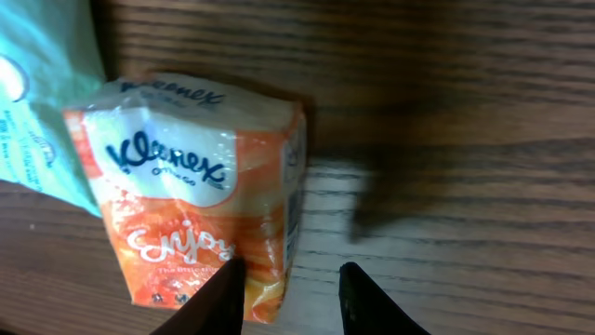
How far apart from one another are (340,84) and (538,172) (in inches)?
2.27

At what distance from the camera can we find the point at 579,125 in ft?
0.23

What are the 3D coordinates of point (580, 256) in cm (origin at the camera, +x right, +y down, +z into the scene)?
(8.5, 2.7, 8.9)

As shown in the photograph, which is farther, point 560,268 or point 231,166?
point 560,268

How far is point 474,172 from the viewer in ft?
0.27

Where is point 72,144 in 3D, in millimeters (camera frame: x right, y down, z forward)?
(-58, -6, 78)

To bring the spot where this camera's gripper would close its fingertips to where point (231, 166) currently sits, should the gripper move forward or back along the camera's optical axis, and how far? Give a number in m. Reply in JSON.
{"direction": "back", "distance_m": 0.024}

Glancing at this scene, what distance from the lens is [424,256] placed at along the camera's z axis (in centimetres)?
10.2

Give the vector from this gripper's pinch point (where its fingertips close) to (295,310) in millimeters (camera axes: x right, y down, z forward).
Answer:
(0, 29, 37)

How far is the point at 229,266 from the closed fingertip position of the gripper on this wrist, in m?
0.02

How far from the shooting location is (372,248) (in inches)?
4.12

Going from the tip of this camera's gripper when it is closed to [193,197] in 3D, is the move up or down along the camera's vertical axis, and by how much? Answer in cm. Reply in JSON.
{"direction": "up", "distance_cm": 2.7}

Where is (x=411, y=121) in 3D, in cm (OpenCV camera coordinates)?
(3.1, -1.2, 8.0)

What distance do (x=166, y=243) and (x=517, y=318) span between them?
122 millimetres

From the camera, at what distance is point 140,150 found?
0.07 m

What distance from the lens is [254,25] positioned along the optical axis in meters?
0.08

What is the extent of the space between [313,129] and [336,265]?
5.5cm

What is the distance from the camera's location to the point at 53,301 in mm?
180

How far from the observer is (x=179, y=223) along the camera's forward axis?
0.269ft

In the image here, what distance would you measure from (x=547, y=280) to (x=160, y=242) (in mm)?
121

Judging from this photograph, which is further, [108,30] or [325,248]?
[325,248]

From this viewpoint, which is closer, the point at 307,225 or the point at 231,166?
the point at 231,166

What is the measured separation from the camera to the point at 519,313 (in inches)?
4.14

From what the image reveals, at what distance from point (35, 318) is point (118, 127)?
8.39 inches

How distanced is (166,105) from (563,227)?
113 millimetres
